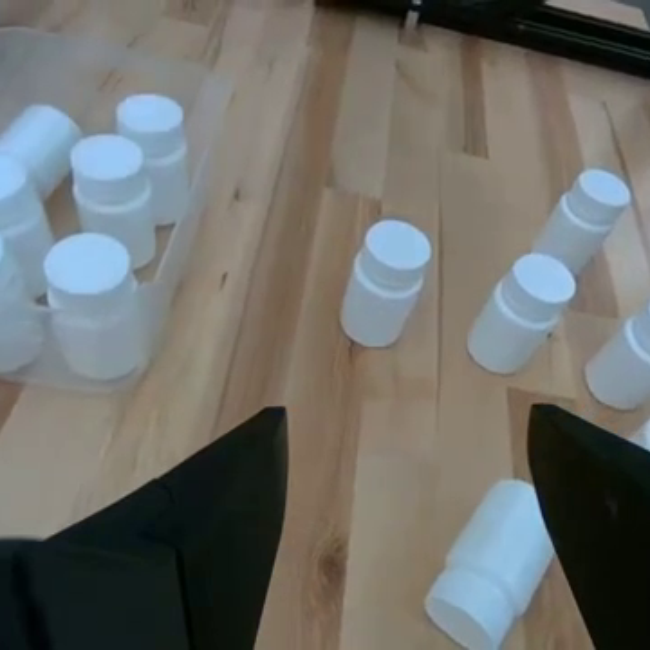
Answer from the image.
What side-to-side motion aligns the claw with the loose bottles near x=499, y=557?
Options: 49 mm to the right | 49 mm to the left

49 mm to the right

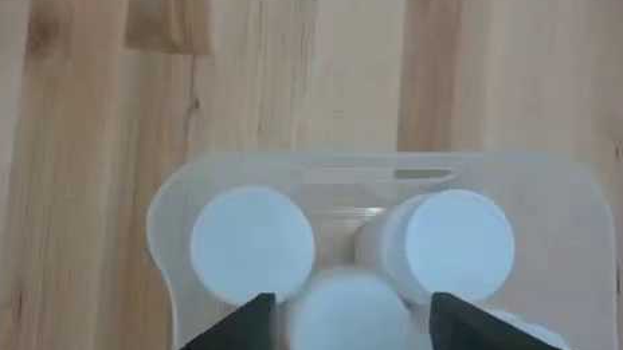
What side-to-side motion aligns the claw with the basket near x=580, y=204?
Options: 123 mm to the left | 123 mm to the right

123 mm to the right

